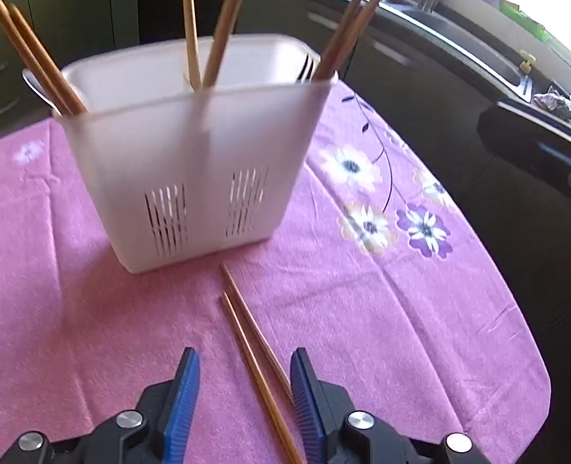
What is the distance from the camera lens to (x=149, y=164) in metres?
0.156

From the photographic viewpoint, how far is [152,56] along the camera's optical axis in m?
0.162

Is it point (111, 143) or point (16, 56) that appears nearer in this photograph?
point (111, 143)

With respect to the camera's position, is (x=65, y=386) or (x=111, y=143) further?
(x=65, y=386)

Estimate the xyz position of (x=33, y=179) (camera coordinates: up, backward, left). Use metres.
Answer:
(0.068, -0.277, 0.265)

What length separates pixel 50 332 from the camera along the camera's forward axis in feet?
0.653

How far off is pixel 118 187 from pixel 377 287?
22.6 centimetres

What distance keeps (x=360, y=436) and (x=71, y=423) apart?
0.211 meters

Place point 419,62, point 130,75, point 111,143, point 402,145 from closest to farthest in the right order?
point 111,143 < point 130,75 < point 402,145 < point 419,62

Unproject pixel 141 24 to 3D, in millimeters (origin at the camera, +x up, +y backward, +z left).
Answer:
(963, -1172, 598)

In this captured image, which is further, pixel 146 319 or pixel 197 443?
pixel 146 319

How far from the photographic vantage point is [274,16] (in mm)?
788

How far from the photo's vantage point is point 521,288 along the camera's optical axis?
0.702m

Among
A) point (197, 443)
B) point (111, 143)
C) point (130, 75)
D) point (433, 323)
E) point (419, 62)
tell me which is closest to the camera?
point (111, 143)

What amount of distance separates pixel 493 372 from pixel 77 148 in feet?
1.251

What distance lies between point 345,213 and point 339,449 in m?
0.272

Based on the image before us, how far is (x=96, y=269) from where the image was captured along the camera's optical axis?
0.238 m

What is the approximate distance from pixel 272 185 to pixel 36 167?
274 millimetres

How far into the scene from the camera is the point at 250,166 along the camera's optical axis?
19.5 cm

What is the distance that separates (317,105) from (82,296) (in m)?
0.219

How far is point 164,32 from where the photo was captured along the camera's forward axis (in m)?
1.120

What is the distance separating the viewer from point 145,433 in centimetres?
6.6

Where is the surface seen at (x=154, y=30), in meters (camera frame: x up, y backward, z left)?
(0.889, -1.149, 0.517)
